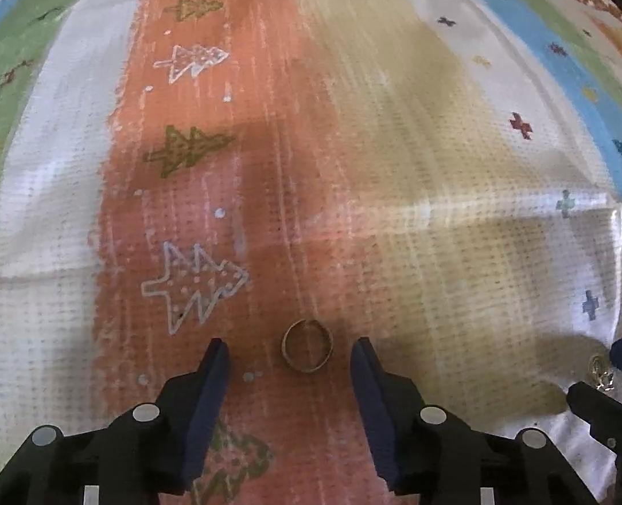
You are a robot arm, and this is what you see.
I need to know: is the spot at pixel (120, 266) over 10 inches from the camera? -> no
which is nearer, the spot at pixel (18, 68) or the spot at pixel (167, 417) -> The spot at pixel (167, 417).
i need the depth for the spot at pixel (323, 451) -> About 4.3 inches.
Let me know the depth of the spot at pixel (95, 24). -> I'd say 7.1 inches.
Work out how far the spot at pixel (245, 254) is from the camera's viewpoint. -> Estimated at 5.3 inches.
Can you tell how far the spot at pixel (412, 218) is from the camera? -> That's 5.8 inches.
